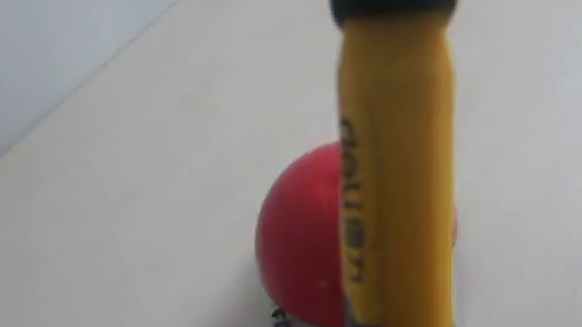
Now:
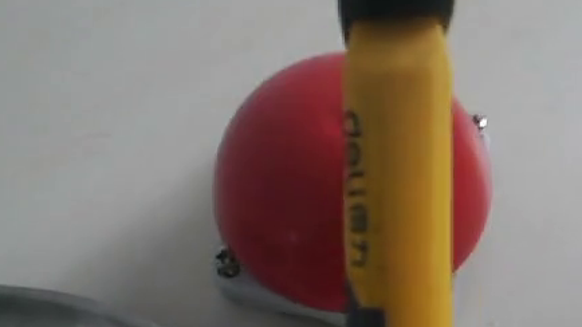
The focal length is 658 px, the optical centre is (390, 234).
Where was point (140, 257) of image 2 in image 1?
out of view
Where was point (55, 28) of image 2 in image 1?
[118, 204]
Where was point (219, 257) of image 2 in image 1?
[273, 316]
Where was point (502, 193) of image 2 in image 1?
[472, 221]
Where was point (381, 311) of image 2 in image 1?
moved
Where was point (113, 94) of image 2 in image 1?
[170, 236]
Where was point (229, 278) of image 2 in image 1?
out of view
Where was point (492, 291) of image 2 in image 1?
[484, 292]
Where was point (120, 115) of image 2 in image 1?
[178, 249]
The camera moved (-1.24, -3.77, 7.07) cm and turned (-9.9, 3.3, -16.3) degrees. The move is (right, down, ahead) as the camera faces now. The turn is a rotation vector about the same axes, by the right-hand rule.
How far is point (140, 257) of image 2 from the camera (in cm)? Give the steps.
Same point in image 1: out of view, so can't triangulate
Depth by eye ~ 23.9 cm
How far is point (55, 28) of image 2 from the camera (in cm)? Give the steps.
Same point in image 1: (118, 204)
Lens distortion: small
Without the rotation = (118, 204) rotated by (9.9, -3.3, 16.3) degrees = (100, 1)
Parallax in x = 100 - 55 = 45 px
Pixels from centre = 100 - 390 = -290 px
Depth = (focal length * move right - pixels from centre * move ahead) / parallax = (658 * (-1.24) - (-290) * 7.07) / 45 = (-815.92 - (-2050.3)) / 45 = 1234.38 / 45 = 27.4 cm
